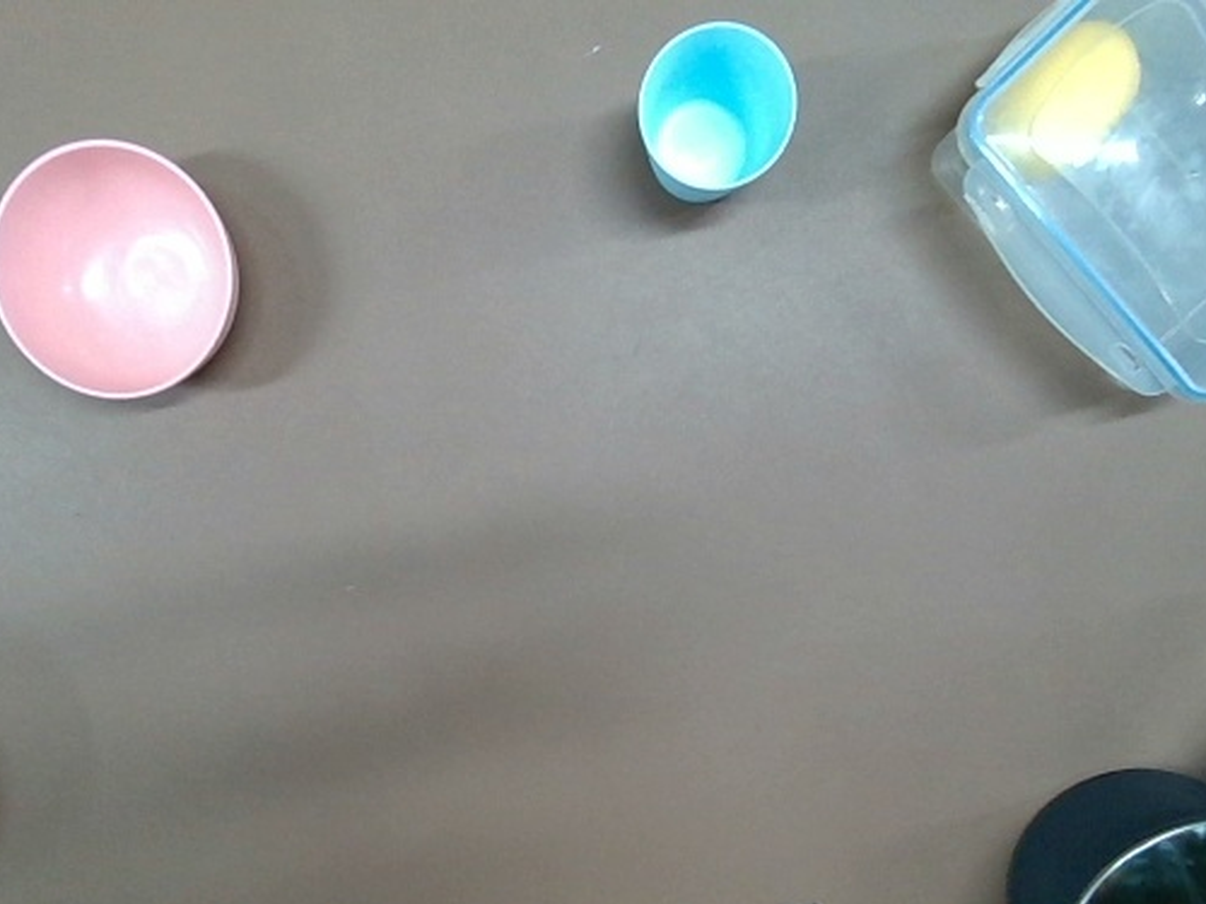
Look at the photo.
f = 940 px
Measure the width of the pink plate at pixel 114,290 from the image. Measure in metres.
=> 0.134m.
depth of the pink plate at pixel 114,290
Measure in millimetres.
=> 547mm.
